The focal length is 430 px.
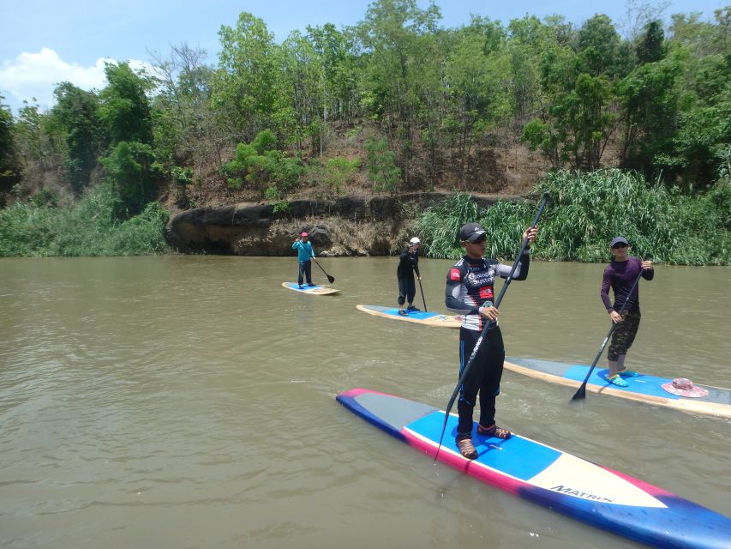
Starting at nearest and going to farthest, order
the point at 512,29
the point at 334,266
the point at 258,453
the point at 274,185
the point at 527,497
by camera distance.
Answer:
the point at 527,497 < the point at 258,453 < the point at 334,266 < the point at 274,185 < the point at 512,29

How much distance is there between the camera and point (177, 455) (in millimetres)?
3557

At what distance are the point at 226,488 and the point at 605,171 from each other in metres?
21.0

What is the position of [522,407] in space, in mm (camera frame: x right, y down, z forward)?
(1611, 1369, 4449)

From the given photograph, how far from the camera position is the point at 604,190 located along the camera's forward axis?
1833cm

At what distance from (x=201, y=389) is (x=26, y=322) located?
19.2 feet

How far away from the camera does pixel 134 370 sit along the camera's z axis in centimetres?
562

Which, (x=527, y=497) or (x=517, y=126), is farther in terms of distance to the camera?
(x=517, y=126)

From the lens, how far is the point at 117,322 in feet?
27.1

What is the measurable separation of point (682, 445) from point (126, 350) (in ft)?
22.6

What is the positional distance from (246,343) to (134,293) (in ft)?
21.4

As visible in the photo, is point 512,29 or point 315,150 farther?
point 512,29

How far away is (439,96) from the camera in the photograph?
25.6 m

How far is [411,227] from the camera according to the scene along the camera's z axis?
2202 cm

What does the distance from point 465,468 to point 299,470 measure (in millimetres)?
1266

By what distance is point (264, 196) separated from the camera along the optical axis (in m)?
26.9

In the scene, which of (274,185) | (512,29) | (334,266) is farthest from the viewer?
(512,29)

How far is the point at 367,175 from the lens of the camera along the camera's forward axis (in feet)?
85.0

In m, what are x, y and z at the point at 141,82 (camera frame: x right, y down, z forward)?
(-16.05, -13.74, 31.06)

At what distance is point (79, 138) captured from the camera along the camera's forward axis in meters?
33.4

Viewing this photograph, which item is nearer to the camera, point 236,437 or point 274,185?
point 236,437

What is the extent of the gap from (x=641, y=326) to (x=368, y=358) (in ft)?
16.3

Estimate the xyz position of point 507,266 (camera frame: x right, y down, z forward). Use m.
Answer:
(1.20, -0.07, 3.66)
